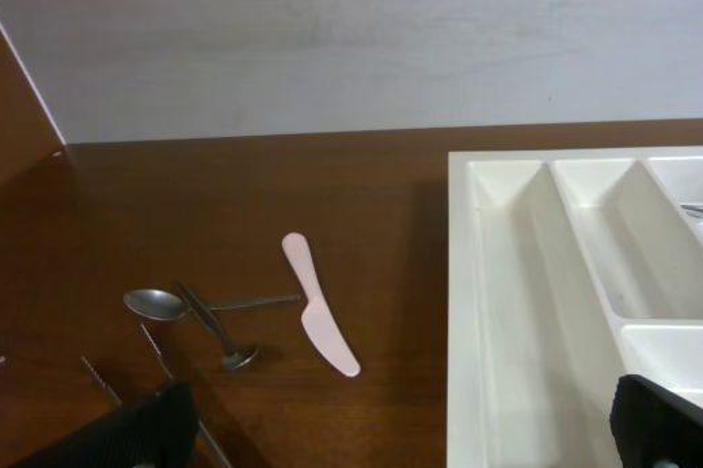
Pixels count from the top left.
Question: State whether the utensil at pixel (238, 357) appears left or right of the gripper.
Answer: Left.

Question: Relative distance to fingertips: is the handle at pixel (295, 246) or the pale plastic knife closer?
Answer: The pale plastic knife.

Question: what's the side-to-side gap from the fingers to the small metal spoon at pixel (154, 304)
Answer: 20.2 centimeters left.

Question: Distance from the jaw tips to the utensil at pixel (238, 357) along the approach axis?
Answer: 16.7 centimeters.

